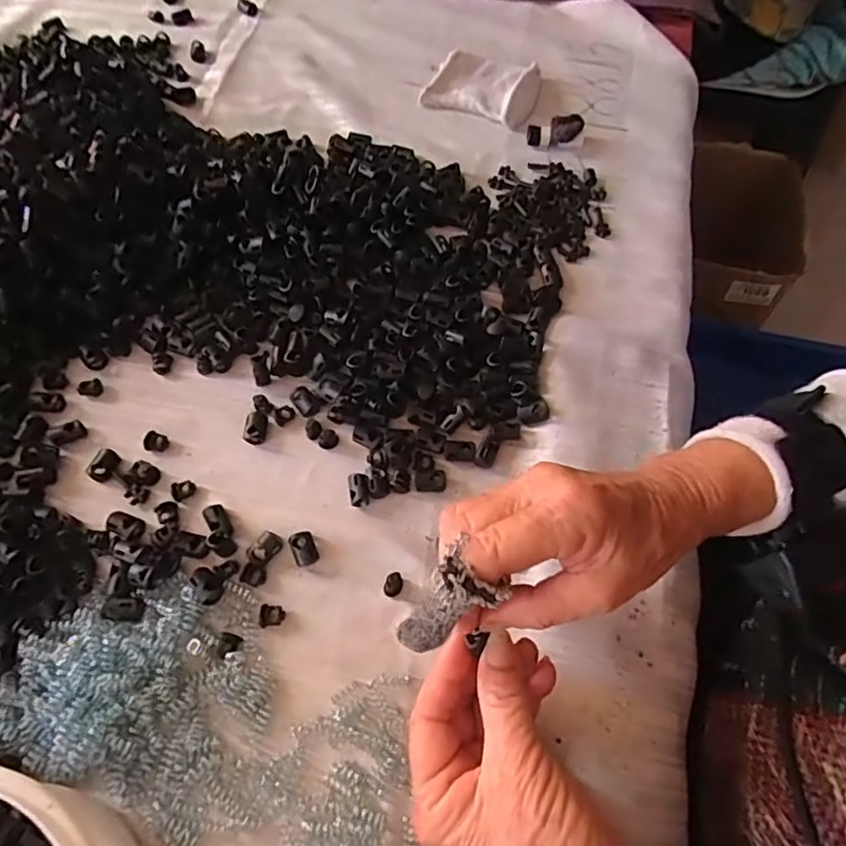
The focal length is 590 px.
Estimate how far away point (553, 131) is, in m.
0.477
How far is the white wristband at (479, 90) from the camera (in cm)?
51.2
